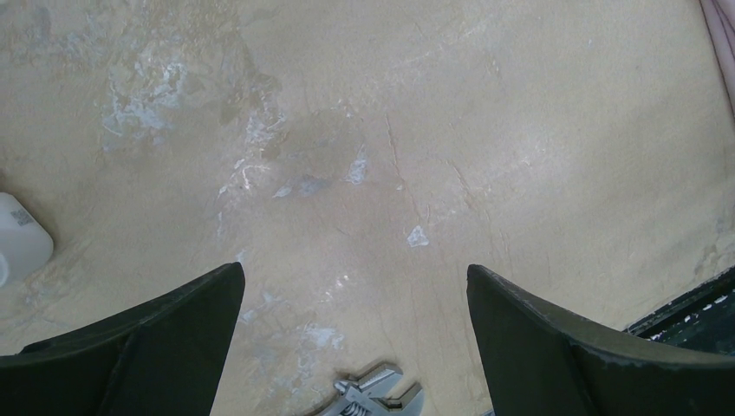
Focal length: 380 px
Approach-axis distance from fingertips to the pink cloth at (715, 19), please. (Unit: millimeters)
210 millimeters along the approach axis.
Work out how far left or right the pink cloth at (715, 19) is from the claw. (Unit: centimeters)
Something like 26.3 centimeters right.
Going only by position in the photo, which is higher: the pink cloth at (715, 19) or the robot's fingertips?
In the photo, the pink cloth at (715, 19) appears higher than the robot's fingertips.
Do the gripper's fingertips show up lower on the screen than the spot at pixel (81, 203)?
Yes.
